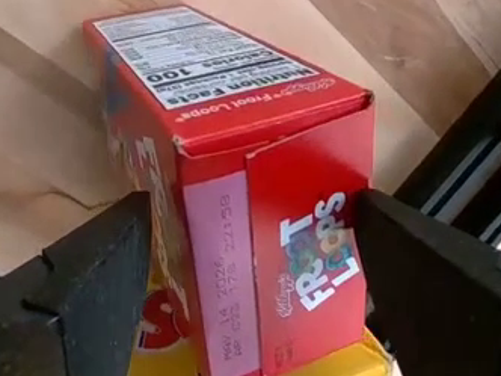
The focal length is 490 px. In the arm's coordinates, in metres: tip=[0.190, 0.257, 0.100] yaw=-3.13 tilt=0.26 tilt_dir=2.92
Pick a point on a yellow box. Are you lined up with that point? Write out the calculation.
Yellow box: at (325, 373)
Spot straight below the gripper: (257, 208)
Error right in the picture ~ 0.015 m
Error up in the picture ~ -0.045 m
Picture right, in the arm's axes = (cos(yaw), sin(yaw)) = (cos(-3.13), sin(-3.13)) = (-1.000, -0.012)
Picture up, in the arm's axes = (-sin(yaw), cos(yaw)) = (0.012, -1.000)
Move = error right * picture right + error up * picture up = 0.015 * (-1.000, -0.012) + (-0.045) * (0.012, -1.000) = (-0.016, 0.045) m
New position = tip + move = (0.190, 0.257) + (-0.016, 0.045) = (0.174, 0.302) m
Distance to move = sqrt((-0.016)**2 + 0.045**2) = 0.048 m
Lined up (within 0.02 m)? 0.048 >= 0.02, so no
